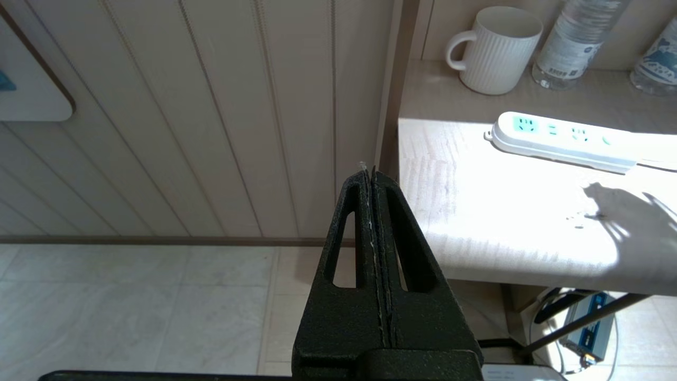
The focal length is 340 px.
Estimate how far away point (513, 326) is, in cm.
107.4
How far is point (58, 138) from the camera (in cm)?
86.6
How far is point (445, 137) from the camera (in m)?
0.477
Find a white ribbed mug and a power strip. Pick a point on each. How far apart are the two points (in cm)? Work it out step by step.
White ribbed mug: pixel (513, 46), depth ≈ 47.9 cm
Power strip: pixel (530, 135), depth ≈ 45.4 cm
Gap across the image ≈ 13.0 cm
Depth gap = 47.9 − 45.4 = 2.5 cm
Total distance = √(gap across the image² + depth gap²) = √(13.0² + 2.5²) = 13.2 cm
